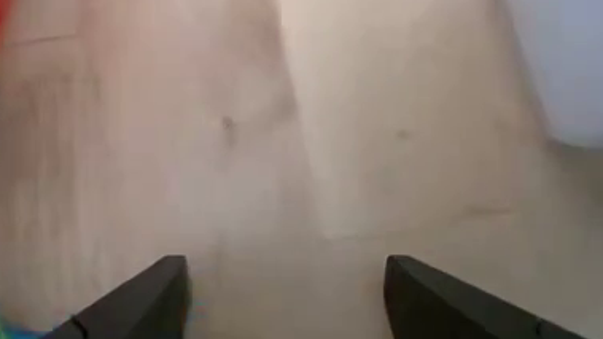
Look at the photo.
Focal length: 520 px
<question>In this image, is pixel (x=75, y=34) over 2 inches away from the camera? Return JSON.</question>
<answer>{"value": true}</answer>
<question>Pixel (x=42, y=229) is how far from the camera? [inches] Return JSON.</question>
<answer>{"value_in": 4.0}</answer>
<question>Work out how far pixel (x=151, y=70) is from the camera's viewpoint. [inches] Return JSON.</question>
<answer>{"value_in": 4.5}</answer>
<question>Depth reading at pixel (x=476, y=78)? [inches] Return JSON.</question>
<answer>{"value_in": 5.0}</answer>
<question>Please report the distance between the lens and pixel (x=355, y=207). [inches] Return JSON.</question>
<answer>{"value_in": 4.5}</answer>
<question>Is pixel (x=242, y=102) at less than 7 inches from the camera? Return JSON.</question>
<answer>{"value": true}</answer>
